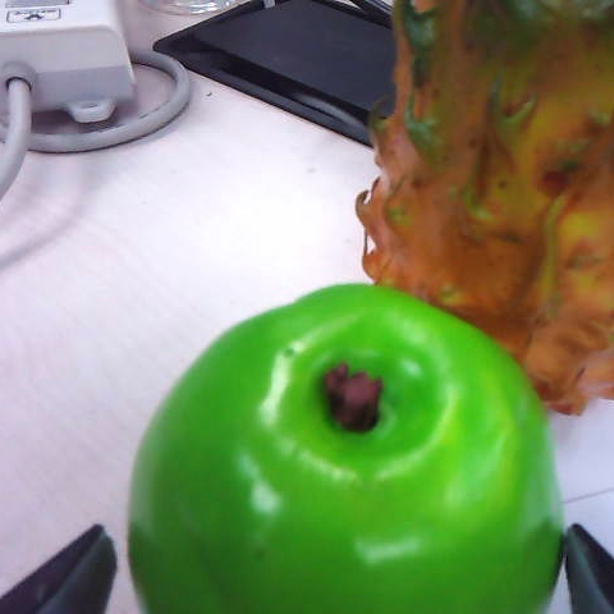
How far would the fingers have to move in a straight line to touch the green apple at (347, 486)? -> 24 millimetres.
